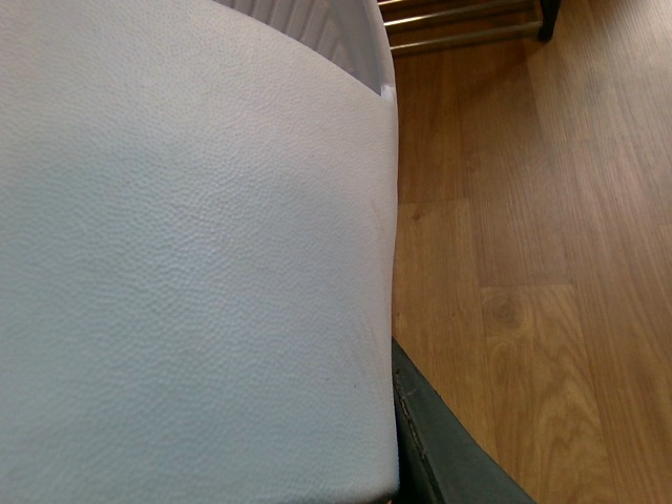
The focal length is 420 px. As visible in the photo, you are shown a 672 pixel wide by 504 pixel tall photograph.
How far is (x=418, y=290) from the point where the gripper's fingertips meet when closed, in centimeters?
42.5

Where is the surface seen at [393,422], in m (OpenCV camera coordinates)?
(0.009, 0.026, 0.067)

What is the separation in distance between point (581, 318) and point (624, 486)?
164 mm

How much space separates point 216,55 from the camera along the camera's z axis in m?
0.06

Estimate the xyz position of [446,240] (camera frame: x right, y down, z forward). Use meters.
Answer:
(0.140, -0.020, 0.530)

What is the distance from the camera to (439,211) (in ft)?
1.80

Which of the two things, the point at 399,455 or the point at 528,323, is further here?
the point at 528,323

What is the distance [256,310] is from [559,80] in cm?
66.4

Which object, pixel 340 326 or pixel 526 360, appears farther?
pixel 526 360

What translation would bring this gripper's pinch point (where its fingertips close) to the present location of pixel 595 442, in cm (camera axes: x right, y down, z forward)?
(25.2, 16.3, 31.4)

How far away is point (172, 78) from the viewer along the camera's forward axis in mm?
59

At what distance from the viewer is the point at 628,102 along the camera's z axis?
543 mm

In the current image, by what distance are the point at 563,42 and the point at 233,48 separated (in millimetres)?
697

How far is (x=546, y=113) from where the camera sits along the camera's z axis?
56.3 centimetres

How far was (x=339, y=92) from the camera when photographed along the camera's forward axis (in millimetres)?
72

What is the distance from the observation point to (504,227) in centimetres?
51.9

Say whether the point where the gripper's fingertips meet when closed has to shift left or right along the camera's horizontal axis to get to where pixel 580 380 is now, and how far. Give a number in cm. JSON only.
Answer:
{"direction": "right", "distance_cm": 24.9}

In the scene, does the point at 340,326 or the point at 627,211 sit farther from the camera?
the point at 627,211

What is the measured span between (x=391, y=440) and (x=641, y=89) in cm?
66.7

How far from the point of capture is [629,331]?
444 millimetres

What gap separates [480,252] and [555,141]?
0.613 feet

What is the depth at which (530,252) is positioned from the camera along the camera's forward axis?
1.639ft

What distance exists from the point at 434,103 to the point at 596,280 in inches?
12.90

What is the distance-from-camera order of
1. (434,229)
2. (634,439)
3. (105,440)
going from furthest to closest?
(434,229) > (634,439) > (105,440)

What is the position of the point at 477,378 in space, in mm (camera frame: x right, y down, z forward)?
(156, 135, 462)

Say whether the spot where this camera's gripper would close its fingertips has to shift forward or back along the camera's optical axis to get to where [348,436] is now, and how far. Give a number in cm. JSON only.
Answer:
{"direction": "back", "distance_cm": 3.7}

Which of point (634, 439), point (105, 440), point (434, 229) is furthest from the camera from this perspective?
point (434, 229)
